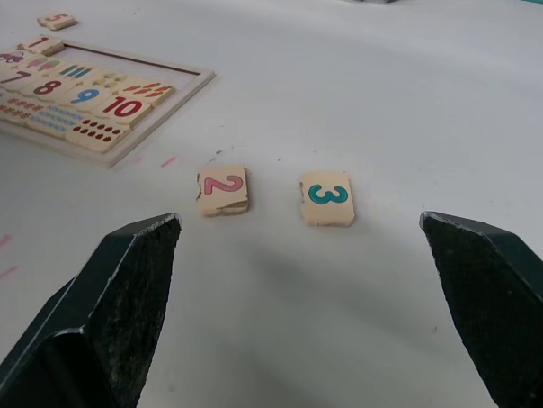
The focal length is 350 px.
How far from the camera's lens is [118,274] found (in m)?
0.065

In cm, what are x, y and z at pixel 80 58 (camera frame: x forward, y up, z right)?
(30.5, 13.0, -17.0)

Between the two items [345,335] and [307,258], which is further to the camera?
[307,258]

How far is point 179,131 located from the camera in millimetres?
235

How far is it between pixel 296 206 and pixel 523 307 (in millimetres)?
129

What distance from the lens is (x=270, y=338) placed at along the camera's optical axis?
0.138 meters

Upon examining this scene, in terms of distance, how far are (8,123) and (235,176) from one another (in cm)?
17.2

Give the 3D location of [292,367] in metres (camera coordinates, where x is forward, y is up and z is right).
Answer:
(0.131, -0.061, 0.008)

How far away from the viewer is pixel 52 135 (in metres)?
0.227

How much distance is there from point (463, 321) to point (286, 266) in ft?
0.289

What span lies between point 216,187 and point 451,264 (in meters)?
0.131

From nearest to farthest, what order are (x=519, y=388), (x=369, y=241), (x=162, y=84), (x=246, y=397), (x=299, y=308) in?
1. (x=519, y=388)
2. (x=246, y=397)
3. (x=299, y=308)
4. (x=369, y=241)
5. (x=162, y=84)

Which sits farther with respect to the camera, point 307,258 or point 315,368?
point 307,258

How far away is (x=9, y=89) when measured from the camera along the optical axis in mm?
264

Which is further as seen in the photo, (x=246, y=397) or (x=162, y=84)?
(x=162, y=84)

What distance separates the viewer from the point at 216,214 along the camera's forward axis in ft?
0.598

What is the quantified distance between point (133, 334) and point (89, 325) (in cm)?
1.5

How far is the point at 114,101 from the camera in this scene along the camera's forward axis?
251 mm

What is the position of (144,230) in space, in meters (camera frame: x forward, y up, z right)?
(0.079, -0.006, -0.029)

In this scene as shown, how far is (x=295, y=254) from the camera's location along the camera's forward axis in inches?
6.54

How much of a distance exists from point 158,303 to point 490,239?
0.076 metres

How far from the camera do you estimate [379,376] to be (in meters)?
0.128

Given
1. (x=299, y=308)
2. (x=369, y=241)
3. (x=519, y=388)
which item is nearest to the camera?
(x=519, y=388)
